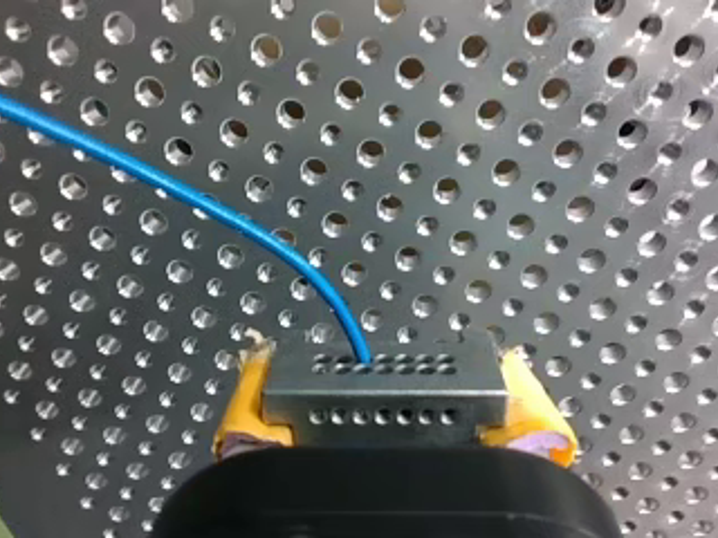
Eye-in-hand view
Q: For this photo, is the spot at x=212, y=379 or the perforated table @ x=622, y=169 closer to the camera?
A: perforated table @ x=622, y=169
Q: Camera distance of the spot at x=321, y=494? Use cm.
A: 7.8
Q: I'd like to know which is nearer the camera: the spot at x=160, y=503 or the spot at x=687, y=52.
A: spot at x=687, y=52
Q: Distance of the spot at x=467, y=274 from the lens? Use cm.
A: 23.9
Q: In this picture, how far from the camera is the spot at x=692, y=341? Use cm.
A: 24.5
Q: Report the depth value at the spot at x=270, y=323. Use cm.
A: 25.3
